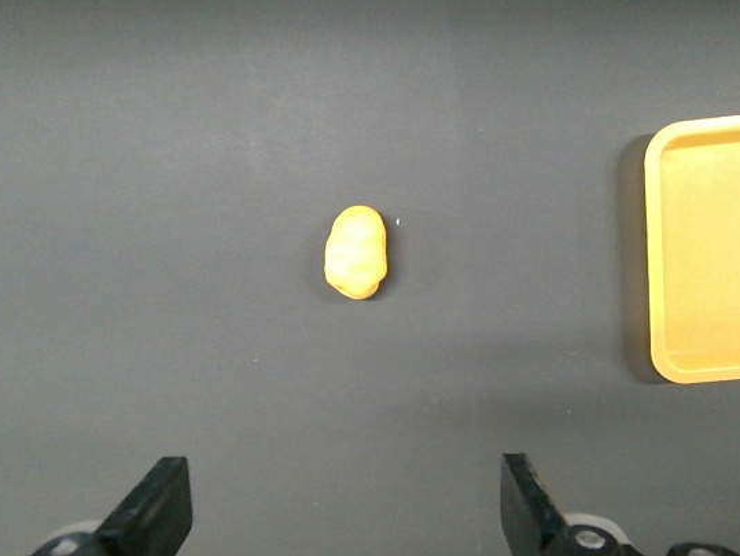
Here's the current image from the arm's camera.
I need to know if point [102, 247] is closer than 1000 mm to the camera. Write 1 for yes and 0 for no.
1
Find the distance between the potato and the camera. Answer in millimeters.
That's 528 mm.
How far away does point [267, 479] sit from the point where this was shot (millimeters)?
Roughly 609 mm.
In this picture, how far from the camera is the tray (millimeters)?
Its depth is about 547 mm.
